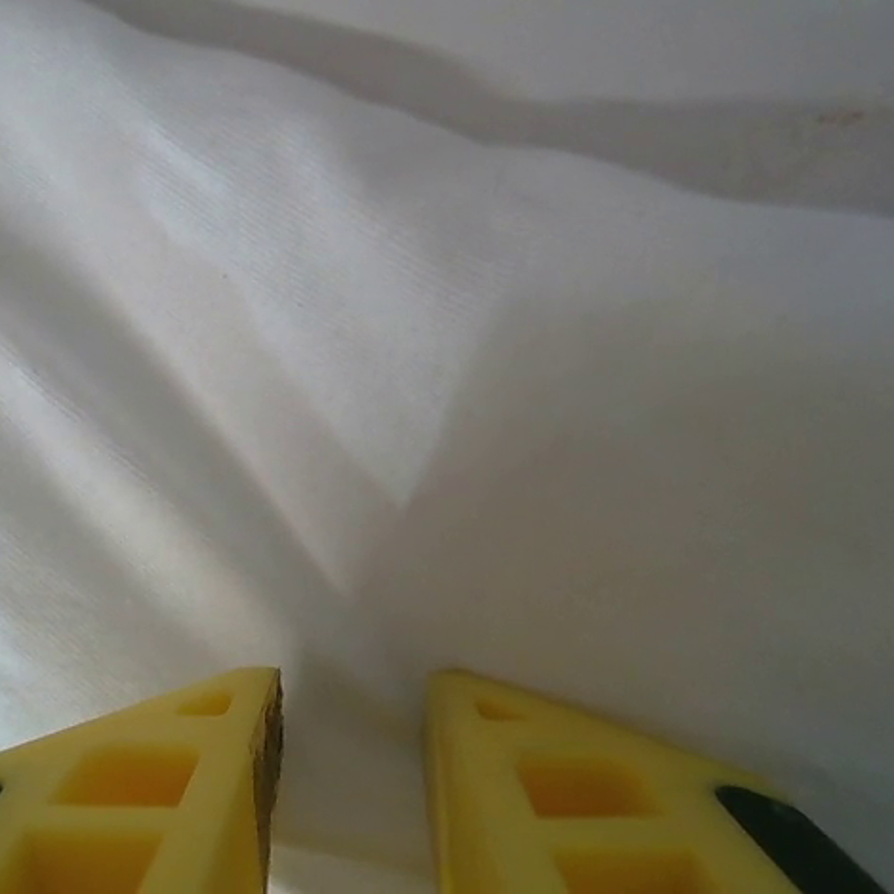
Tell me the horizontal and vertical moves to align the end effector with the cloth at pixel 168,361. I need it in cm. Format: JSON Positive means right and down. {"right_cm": -2.4, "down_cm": -3.8}
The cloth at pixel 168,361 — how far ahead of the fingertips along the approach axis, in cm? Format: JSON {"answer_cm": 2.1}
